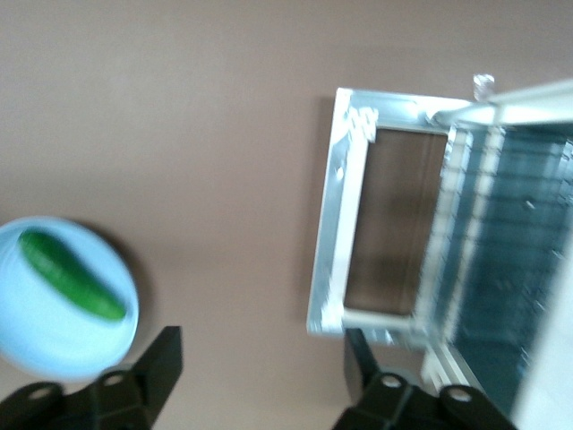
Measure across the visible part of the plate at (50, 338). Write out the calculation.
True size: about 21.4 cm
Opposite edges: (69, 221), (69, 380)
Size in pixels = 380 - 221 = 159 px
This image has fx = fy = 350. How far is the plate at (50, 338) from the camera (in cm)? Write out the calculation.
Depth = focal length * true size / size in pixels = 350 * 21.4 / 159 = 47.1 cm
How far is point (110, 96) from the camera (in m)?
0.412
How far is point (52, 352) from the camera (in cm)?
46.8
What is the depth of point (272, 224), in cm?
43.9
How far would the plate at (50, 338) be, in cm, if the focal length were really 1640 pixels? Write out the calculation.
Depth = focal length * true size / size in pixels = 1640 * 21.4 / 159 = 220.7 cm
